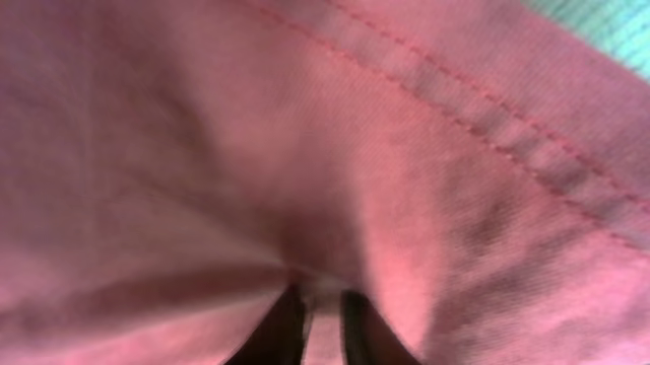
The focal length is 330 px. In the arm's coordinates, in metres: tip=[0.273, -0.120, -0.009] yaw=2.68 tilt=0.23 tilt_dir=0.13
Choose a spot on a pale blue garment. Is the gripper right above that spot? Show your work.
Pale blue garment: at (607, 21)
Where the gripper would land: (322, 298)
Gap right in the picture ≈ 0.044 m
Gap up in the picture ≈ 0.075 m
Picture right, in the arm's axes = (cos(yaw), sin(yaw)) = (cos(2.68), sin(2.68)) = (-0.895, 0.445)
Picture up, in the arm's axes = (-sin(yaw), cos(yaw)) = (-0.445, -0.895)
Move = gap right × picture right + gap up × picture up = 0.044 × (-0.895, 0.445) + 0.075 × (-0.445, -0.895) = (-0.073, -0.048) m
New position = tip + move = (0.273, -0.120) + (-0.073, -0.048) = (0.200, -0.168) m
Length of the move = √((-0.073)² + (-0.048)²) = 0.087 m
Lined up (within 0.02 m)? 0.087 ≥ 0.02, so no
